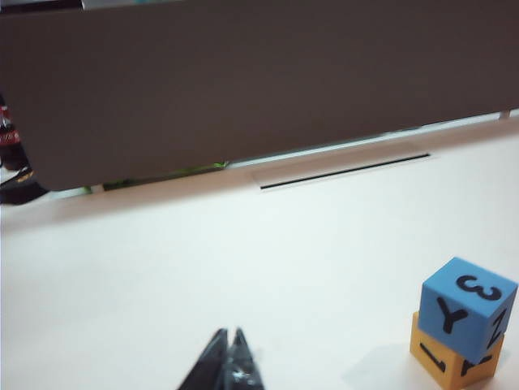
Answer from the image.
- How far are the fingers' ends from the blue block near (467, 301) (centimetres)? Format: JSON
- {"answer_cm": 23.7}
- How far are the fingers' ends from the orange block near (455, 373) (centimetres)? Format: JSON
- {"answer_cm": 28.6}
